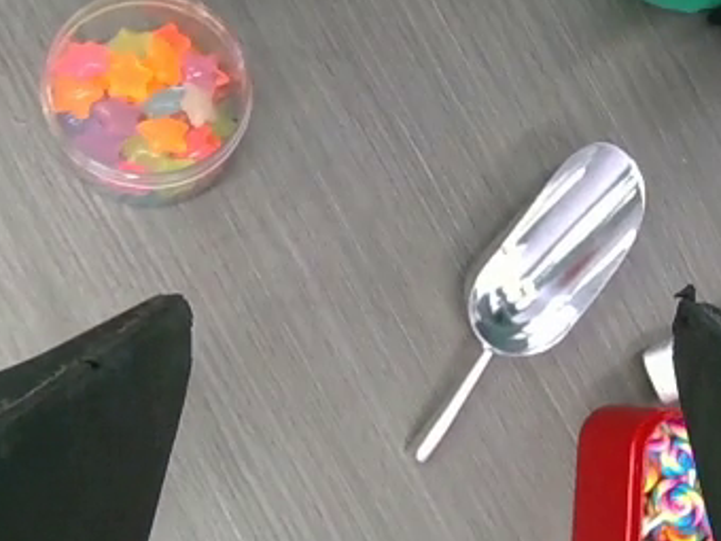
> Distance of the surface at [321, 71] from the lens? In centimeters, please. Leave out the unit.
42.4
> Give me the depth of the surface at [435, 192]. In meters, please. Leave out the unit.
0.433
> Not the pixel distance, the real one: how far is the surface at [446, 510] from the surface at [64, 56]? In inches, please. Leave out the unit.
10.7
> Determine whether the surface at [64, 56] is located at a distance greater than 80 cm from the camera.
No.
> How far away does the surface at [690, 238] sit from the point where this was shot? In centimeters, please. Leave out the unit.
47.1
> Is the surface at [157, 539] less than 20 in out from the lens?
Yes.
